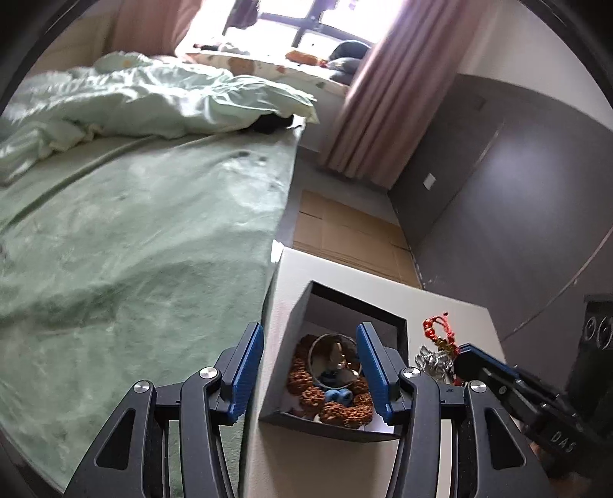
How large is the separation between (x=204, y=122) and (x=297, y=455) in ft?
2.000

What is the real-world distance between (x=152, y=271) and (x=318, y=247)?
855 mm

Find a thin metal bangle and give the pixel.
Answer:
(333,358)

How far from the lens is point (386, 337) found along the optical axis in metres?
0.221

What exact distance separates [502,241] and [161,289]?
1.016 meters

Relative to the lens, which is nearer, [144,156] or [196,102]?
[144,156]

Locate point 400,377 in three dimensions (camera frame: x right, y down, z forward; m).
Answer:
(0.034, 0.041, 0.076)

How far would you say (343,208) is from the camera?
134.2 centimetres

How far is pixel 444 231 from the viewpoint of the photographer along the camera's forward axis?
1.035 meters

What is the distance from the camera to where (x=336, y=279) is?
0.299m

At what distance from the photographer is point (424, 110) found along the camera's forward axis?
1188 mm

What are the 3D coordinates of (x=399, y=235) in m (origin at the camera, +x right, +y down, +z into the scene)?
(0.558, -0.192, 1.368)

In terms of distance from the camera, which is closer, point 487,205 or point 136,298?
point 136,298

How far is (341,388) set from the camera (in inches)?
7.11

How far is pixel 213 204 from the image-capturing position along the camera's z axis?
312mm

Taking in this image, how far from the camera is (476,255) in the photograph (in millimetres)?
805

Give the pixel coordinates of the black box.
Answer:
[356, 318]

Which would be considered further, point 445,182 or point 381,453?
point 445,182

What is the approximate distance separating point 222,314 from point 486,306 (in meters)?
0.898
